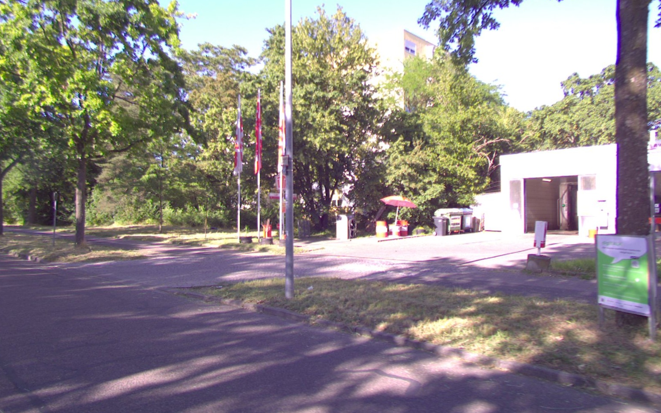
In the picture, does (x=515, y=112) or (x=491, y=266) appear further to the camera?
(x=515, y=112)

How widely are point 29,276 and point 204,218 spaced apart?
95.5 feet

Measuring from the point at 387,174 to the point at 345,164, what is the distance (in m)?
2.76

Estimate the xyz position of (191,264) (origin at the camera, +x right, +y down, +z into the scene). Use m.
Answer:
(-4.97, 2.01, 15.08)

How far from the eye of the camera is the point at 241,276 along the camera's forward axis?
38.0 feet

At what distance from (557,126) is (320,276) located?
38.2 metres

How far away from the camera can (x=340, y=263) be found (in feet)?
43.4

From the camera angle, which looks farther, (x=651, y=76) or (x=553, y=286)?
(x=553, y=286)

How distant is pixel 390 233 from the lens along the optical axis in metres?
25.5

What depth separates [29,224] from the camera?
48.6 m

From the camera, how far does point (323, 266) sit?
12.7 metres

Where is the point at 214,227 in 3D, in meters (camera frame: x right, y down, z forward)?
(-11.18, 2.01, 40.79)

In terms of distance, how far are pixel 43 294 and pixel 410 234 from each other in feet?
59.4

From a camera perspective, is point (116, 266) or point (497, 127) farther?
point (497, 127)

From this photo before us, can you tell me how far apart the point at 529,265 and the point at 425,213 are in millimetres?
14514

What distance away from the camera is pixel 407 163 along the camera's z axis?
24053 millimetres

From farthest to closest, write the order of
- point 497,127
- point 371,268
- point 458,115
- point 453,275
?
point 497,127
point 458,115
point 371,268
point 453,275

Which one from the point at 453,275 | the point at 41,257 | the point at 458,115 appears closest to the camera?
the point at 453,275

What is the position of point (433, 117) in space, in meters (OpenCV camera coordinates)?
(6.74, -5.63, 27.54)

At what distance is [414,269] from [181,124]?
13.9 metres

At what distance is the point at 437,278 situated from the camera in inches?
400

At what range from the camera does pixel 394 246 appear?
1939cm

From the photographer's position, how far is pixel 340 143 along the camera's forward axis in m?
22.6
